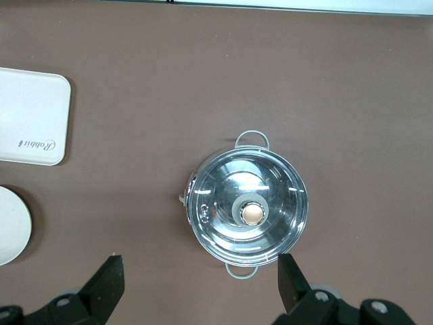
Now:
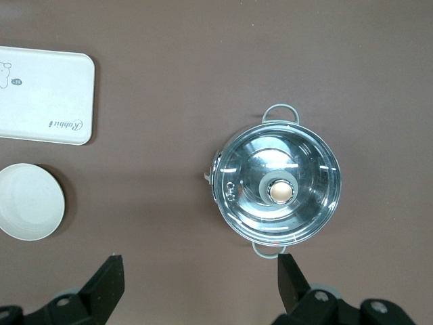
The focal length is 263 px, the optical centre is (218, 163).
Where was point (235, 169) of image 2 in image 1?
[209, 191]
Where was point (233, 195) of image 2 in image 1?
[206, 217]
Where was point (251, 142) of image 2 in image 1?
[224, 165]
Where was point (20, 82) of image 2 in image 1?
out of view
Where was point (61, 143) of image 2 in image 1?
[31, 164]
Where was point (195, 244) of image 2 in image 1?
[168, 266]
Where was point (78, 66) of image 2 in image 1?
[54, 86]
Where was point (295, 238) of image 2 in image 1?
[267, 258]
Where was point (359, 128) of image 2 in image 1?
[324, 153]
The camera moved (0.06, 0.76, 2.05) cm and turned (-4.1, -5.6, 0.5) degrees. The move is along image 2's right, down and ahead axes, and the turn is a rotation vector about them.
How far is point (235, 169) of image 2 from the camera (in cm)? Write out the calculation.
Same point in image 1: (209, 191)
Lens distortion: small
With the camera's turn undone = (209, 191) rotated by (4.1, 5.6, -0.5) degrees = (235, 172)
Shift in y = 172 - 169 = 3 px, too small to triangulate
Estimated depth ≈ 57.4 cm
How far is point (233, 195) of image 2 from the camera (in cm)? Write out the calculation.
Same point in image 1: (206, 217)
Lens distortion: small
With the camera's turn undone = (206, 217) rotated by (4.1, 5.6, -0.5) degrees = (232, 198)
Shift in y = 198 - 195 = 3 px, too small to triangulate
Estimated depth ≈ 50.4 cm
